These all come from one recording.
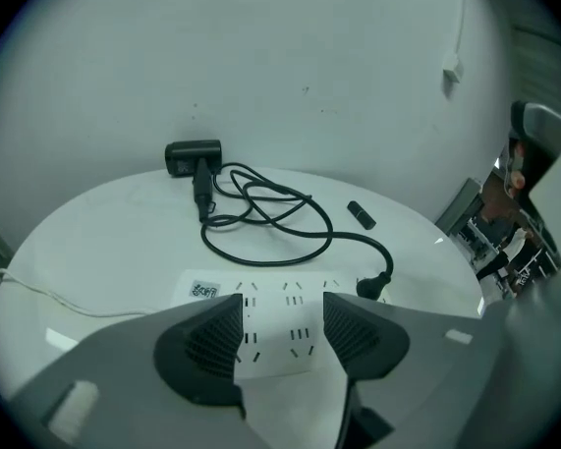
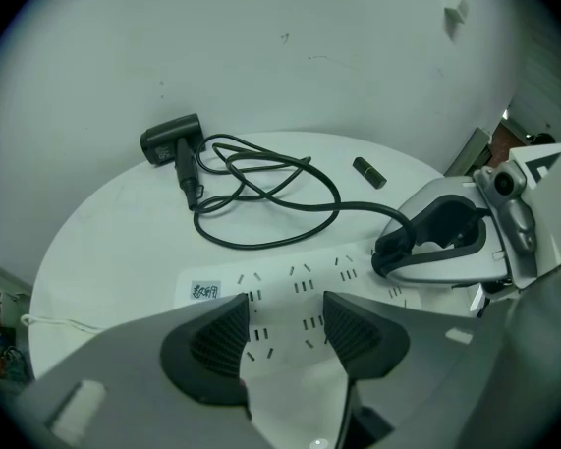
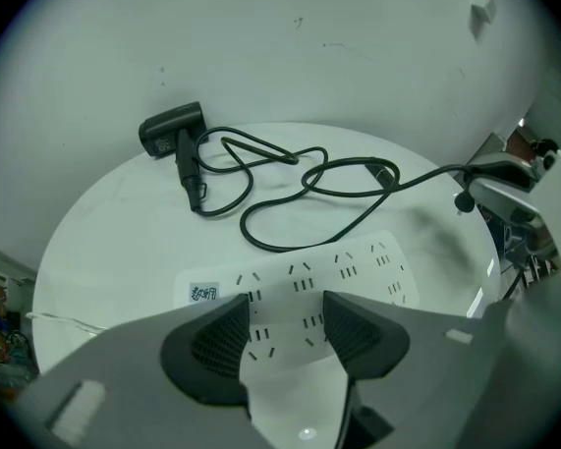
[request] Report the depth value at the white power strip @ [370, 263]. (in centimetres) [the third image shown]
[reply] roughly 12.1 cm
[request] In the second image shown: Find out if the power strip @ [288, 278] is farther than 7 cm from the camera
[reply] yes
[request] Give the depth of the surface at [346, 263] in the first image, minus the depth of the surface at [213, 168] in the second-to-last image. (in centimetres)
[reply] -3.9 cm
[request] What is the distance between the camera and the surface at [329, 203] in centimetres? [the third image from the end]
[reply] roughly 31.2 cm
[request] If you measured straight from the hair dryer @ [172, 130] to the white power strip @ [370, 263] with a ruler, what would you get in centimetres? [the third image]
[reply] roughly 33.8 cm
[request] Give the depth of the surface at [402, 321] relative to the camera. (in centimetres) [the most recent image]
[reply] roughly 4.3 cm
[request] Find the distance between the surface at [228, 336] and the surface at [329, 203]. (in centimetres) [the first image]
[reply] roughly 29.8 cm
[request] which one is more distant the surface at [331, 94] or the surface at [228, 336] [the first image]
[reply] the surface at [331, 94]
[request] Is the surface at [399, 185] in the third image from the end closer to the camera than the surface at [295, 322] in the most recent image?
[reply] no
